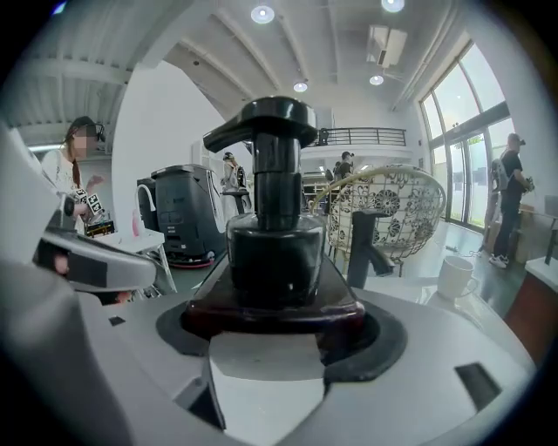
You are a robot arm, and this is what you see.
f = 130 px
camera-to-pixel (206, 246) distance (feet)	4.1
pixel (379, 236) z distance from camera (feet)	1.2
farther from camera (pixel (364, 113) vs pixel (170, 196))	pixel (364, 113)
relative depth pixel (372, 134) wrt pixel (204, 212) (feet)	9.3
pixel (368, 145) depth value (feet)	13.9
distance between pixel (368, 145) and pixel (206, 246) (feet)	20.6
